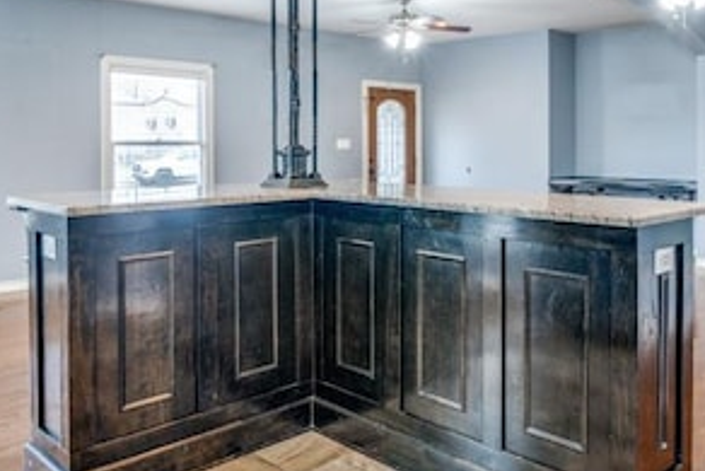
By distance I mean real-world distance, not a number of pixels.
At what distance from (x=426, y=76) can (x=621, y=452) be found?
7.87m

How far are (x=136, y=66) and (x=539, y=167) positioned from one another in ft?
15.0

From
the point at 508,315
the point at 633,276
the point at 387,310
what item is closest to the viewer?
the point at 633,276

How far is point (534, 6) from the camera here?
6.77 meters

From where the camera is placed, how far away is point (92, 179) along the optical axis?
22.9 ft

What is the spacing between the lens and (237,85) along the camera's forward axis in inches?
304

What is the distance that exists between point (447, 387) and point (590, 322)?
70 cm

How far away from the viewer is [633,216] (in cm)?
208

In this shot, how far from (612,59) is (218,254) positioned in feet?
21.6

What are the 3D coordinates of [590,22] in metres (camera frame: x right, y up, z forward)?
(2.69, 2.40, 7.57)

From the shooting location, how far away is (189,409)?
298 cm

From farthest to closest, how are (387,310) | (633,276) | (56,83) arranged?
(56,83), (387,310), (633,276)

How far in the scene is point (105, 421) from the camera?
9.12 feet

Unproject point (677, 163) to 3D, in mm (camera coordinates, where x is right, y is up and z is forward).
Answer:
(3661, 815, 7556)

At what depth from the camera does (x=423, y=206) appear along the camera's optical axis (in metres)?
2.72

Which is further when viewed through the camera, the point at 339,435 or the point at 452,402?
the point at 339,435

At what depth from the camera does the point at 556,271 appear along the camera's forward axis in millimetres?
2329

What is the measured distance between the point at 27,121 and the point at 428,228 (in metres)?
4.96

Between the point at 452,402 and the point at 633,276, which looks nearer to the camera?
the point at 633,276

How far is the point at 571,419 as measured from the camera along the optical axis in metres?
2.33

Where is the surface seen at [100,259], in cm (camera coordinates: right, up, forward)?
(-89, -8, 271)

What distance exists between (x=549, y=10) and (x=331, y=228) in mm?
4857

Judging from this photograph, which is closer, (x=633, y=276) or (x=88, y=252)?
(x=633, y=276)
